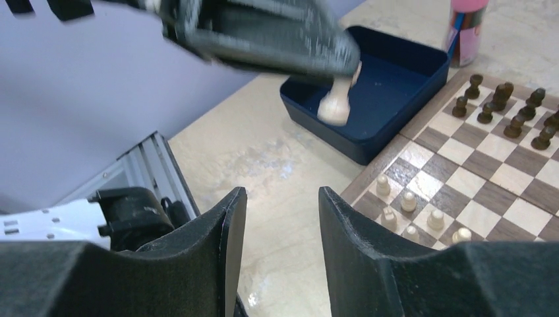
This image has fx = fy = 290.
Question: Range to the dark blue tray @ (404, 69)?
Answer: 46.0 centimeters.

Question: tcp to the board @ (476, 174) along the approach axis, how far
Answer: 10.5 centimeters more.

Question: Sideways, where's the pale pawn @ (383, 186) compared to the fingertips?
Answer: About 11.7 centimeters right, I think.

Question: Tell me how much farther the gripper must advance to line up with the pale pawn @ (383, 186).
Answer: Estimated 10.6 centimeters.

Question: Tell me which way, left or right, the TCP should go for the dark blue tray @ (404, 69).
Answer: Right!

